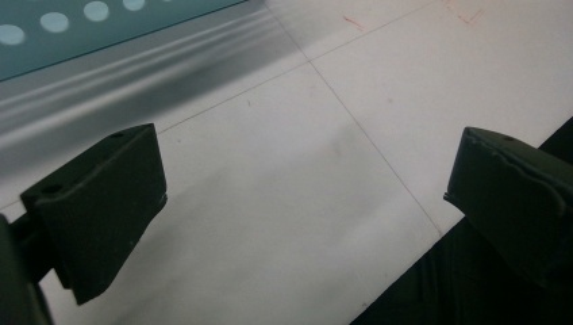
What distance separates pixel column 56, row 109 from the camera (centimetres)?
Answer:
12.3
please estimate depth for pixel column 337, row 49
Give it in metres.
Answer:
0.166
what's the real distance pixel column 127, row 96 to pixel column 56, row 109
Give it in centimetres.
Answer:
2.8
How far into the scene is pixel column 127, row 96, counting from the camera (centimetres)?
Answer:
13.2
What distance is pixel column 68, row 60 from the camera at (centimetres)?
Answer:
13.1
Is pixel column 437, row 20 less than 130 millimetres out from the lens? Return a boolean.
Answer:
False
